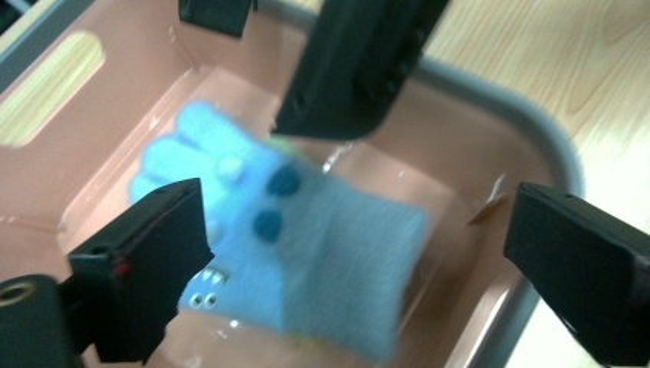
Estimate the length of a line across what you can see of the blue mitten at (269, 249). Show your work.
Actual span ≈ 7.0 cm
Endpoints: (235, 317), (310, 168)
Span in pixels = √((310 - 235)² + (317 - 168)²) = 167 px
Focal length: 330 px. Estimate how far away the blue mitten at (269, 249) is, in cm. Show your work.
Depth = focal length × actual span / span in pixels = 330 × 7.0 / 167 = 13.8 cm
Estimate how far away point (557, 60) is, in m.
0.220
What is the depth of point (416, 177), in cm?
20.2
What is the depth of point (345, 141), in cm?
7.7
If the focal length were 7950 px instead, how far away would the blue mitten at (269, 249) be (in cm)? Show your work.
Depth = focal length × actual span / span in pixels = 7950 × 7.0 / 167 = 333.2 cm
